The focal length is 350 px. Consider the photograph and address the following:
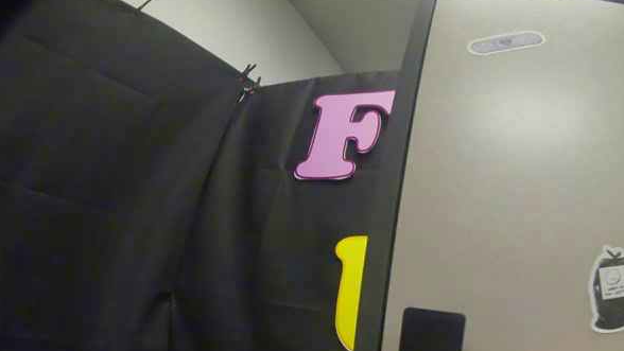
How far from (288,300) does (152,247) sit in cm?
53.2

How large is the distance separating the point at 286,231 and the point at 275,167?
23.7 cm

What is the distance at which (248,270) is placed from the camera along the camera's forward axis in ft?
2.814

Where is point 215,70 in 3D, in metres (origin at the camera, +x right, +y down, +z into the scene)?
(-0.449, -0.536, 1.391)

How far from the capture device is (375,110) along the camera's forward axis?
0.971 meters

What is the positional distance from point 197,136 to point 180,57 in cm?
40.4

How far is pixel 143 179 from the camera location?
1040 mm

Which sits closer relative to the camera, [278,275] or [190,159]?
[278,275]

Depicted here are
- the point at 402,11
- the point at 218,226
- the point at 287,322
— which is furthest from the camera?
the point at 402,11

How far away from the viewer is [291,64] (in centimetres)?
263.4

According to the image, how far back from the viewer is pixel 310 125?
1033 millimetres

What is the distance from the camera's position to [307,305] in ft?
2.431

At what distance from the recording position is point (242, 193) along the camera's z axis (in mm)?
998

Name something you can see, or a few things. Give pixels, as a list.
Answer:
- tall beige cabinet door (613, 193)

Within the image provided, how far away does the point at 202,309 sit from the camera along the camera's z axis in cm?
85.3

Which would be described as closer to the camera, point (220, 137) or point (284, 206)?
point (284, 206)

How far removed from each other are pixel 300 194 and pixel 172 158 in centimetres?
55.1

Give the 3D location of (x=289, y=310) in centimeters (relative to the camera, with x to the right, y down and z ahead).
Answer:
(-6.9, 35.7, 75.7)
